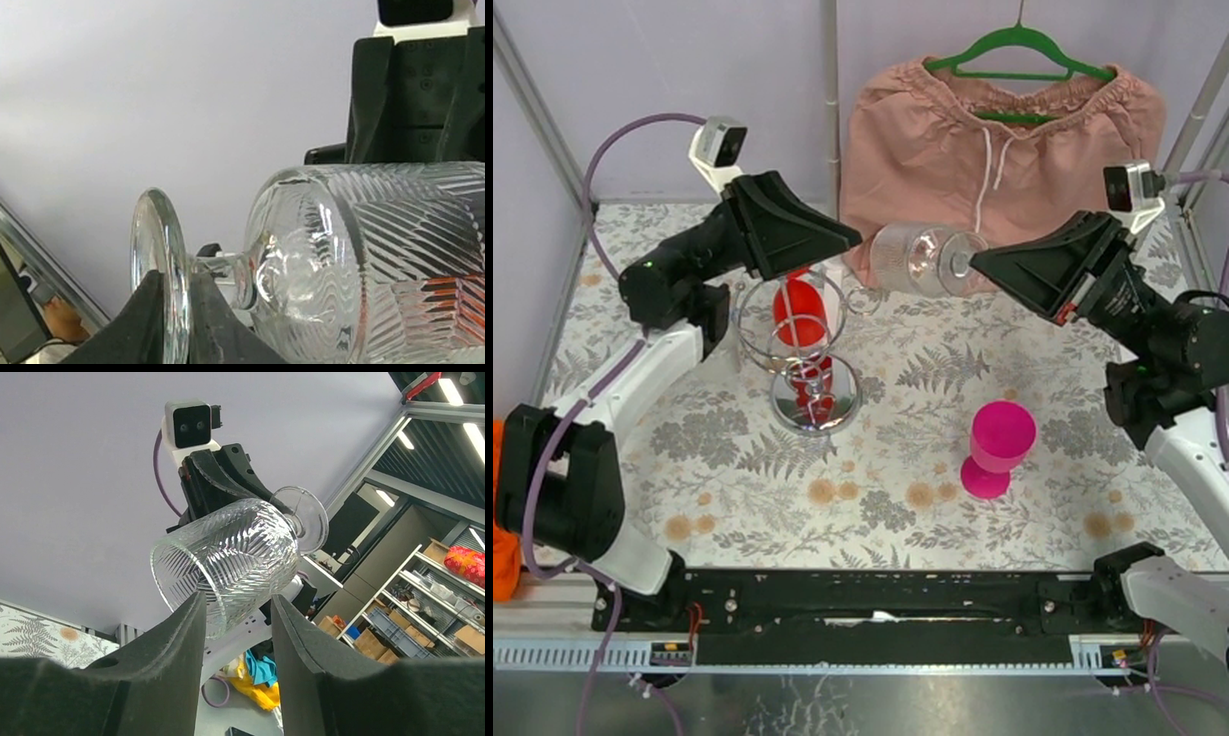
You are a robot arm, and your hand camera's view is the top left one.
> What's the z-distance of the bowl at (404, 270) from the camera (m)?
0.150 m
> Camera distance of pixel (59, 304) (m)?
0.893 m
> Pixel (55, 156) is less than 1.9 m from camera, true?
Yes
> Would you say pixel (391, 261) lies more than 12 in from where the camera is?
No
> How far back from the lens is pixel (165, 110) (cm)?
83.6 cm
